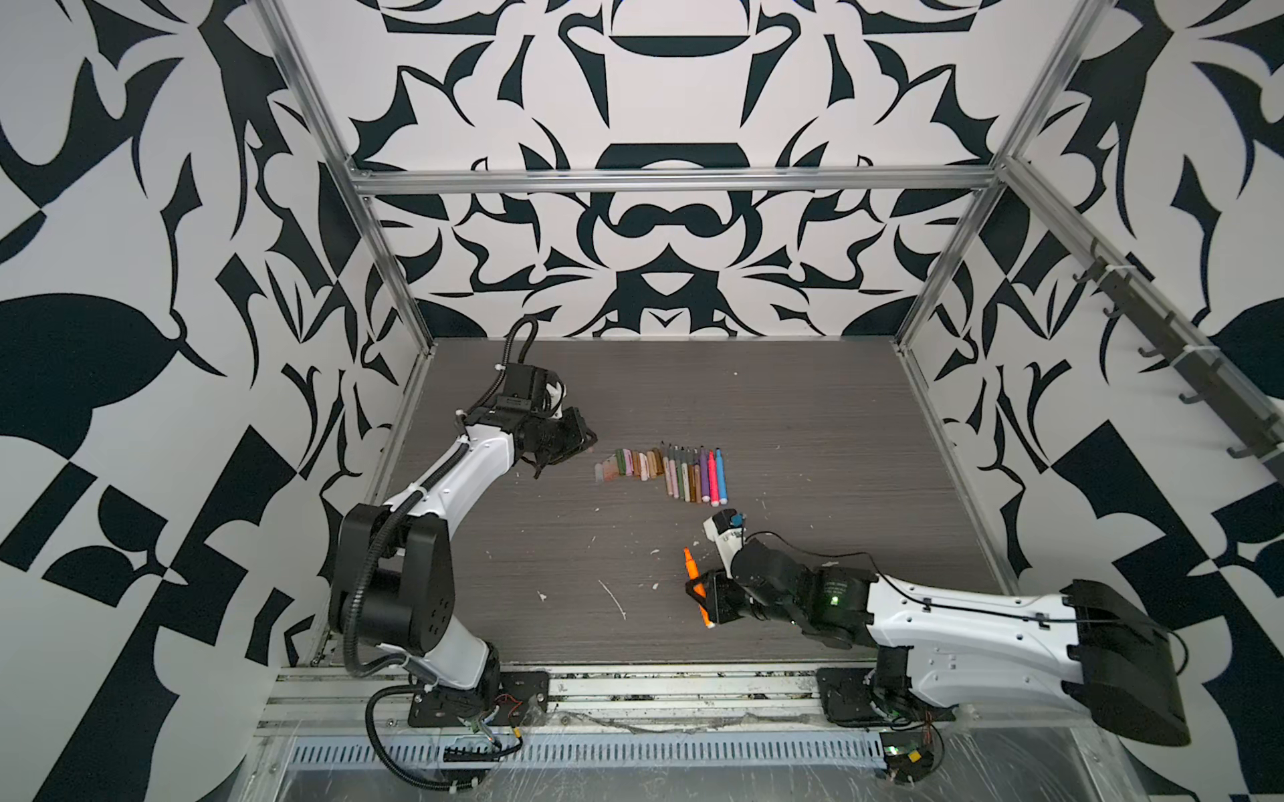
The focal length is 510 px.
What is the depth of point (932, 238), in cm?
106.1
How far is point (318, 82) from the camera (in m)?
0.835
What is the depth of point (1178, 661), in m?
0.464
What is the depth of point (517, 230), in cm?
104.7
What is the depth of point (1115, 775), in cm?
69.5
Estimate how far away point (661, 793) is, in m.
0.684
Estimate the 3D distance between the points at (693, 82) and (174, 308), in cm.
79.7
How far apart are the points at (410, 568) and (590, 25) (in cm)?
79.4
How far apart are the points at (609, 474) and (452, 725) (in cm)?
46.2
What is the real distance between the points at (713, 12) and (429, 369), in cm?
93.0
